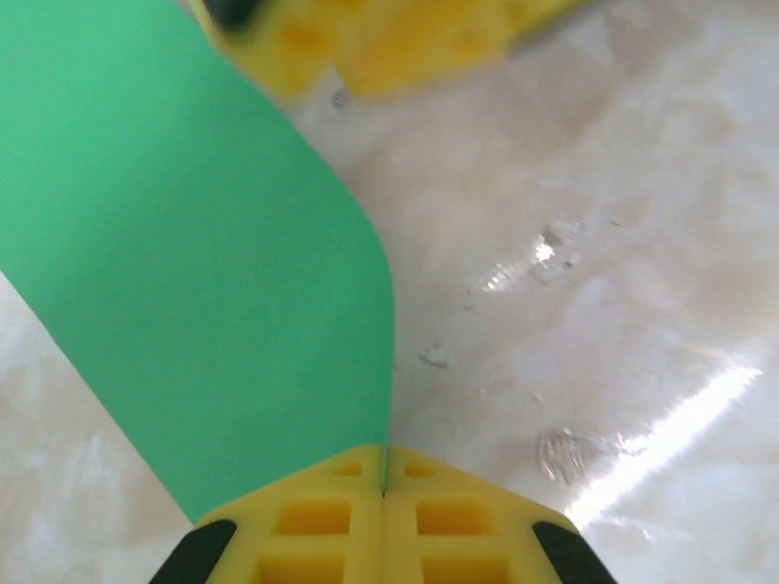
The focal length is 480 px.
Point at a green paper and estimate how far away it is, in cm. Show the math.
Location: (192, 256)
Endpoints: (52, 333), (304, 142)
Size in the image = √((304 - 52)² + (333 - 142)²) = 316 px
True size ≈ 9.8 cm
Depth = focal length × true size / size in the image = 480 × 9.8 / 316 = 14.9 cm
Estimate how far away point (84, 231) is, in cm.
14.7
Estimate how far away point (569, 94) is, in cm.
12.7
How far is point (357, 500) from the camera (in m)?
0.070
